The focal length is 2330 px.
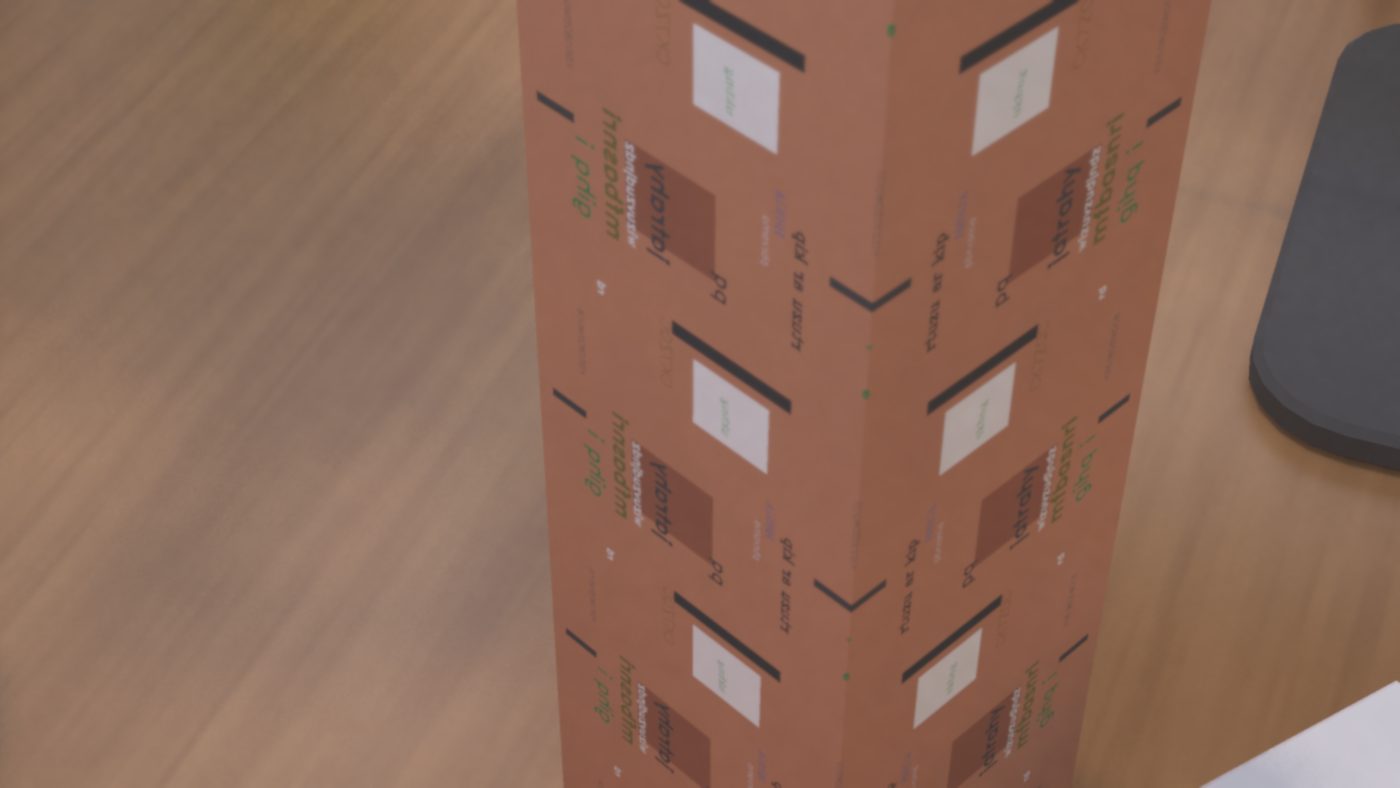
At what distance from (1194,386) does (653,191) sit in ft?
0.798

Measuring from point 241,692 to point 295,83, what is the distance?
21.0cm

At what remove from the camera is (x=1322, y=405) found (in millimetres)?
515

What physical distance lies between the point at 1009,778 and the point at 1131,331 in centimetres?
9.9

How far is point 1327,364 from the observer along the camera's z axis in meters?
0.525

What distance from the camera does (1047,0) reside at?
0.293m

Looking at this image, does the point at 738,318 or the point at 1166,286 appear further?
the point at 1166,286

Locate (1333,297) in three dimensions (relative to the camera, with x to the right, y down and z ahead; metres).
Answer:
(0.147, -0.022, 0.542)

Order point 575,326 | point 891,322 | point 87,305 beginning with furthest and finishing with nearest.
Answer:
point 87,305, point 575,326, point 891,322

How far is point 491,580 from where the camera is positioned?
48.9 cm

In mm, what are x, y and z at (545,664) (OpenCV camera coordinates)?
(-31, 55, 472)

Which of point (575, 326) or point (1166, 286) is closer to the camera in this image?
point (575, 326)

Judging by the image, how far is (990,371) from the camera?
33.3 cm

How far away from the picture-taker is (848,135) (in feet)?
0.940

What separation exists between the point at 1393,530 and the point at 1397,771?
11.5cm

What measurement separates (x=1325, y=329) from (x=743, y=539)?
0.230m

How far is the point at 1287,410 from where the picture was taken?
0.517 metres

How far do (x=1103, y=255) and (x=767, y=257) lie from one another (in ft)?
0.189

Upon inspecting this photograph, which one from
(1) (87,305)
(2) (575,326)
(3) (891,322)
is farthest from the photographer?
(1) (87,305)

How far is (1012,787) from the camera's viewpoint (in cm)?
42.3

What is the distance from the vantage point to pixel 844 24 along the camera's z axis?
0.277m

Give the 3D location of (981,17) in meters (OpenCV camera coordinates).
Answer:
(0.034, -0.046, 0.284)
